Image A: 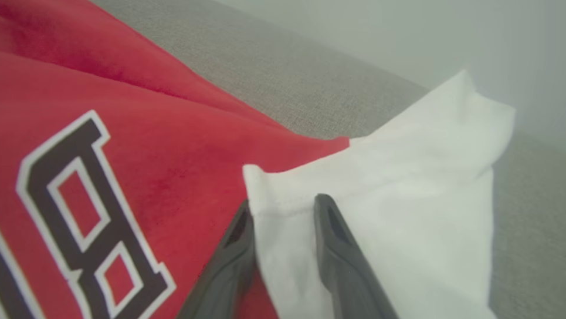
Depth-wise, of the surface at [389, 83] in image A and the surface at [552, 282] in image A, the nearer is the surface at [552, 282] in image A.
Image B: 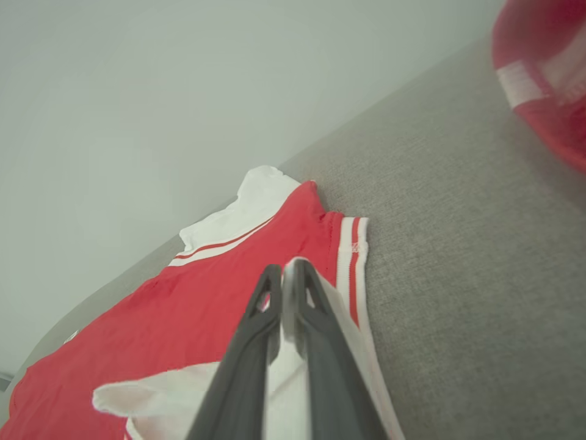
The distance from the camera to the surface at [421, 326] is 4.8 inches.
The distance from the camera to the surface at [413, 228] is 6.4 inches.
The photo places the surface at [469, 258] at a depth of 5.2 inches.
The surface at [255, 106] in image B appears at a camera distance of 18.5 inches.
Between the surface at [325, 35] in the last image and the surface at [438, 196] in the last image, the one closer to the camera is the surface at [438, 196] in the last image.
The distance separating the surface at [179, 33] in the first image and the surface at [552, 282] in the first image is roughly 11.3 inches.
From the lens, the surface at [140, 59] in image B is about 17.2 inches away.
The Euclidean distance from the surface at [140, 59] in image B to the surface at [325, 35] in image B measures 10.3 inches.
